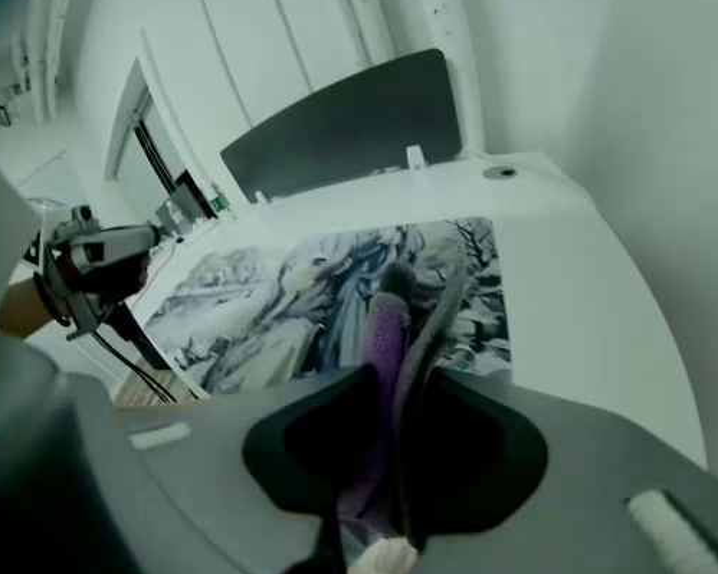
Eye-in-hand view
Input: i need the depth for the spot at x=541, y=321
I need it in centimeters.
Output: Roughly 14.1 cm.
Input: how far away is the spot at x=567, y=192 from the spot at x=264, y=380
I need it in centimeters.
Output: Roughly 47.8 cm.
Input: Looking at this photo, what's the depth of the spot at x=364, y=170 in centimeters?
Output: Roughly 53.7 cm.
